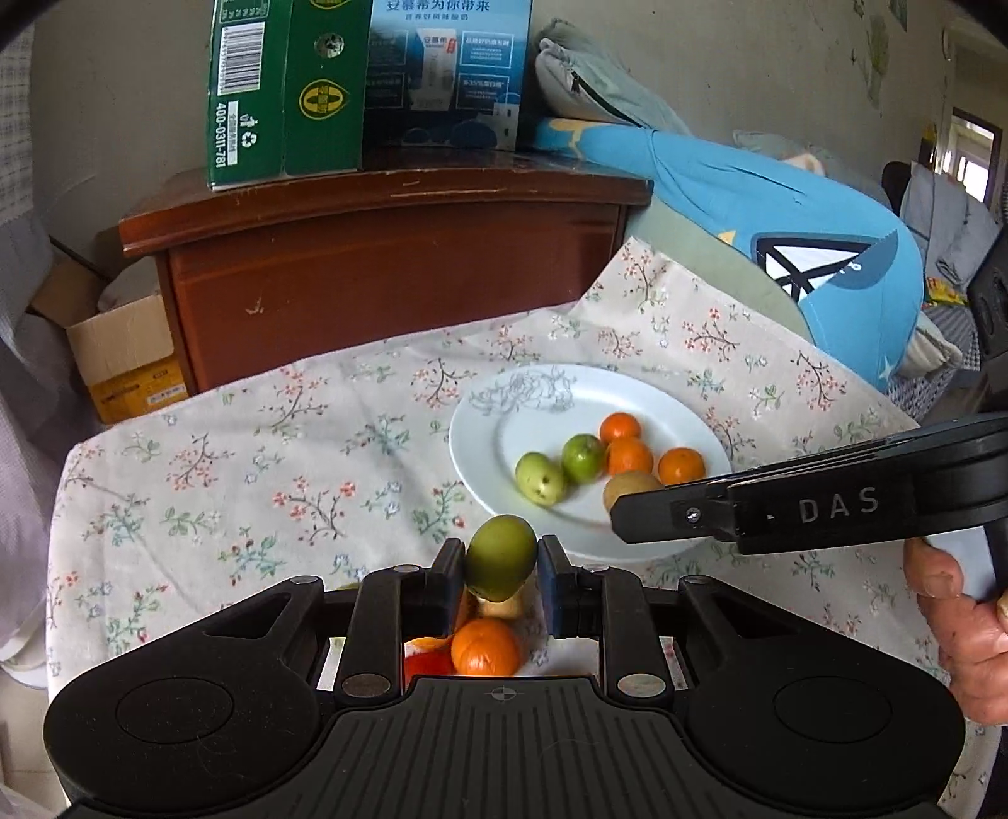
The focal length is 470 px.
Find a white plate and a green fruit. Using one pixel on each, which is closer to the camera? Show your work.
White plate: pixel (523, 411), depth: about 36.0 cm
Green fruit: pixel (502, 547), depth: about 14.7 cm
Comparison: 14.7 < 36.0
Closer: green fruit
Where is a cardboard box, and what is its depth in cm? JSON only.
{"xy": [288, 63], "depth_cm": 21.4}
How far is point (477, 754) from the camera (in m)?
0.046
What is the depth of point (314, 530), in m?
0.258
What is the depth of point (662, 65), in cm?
74.5
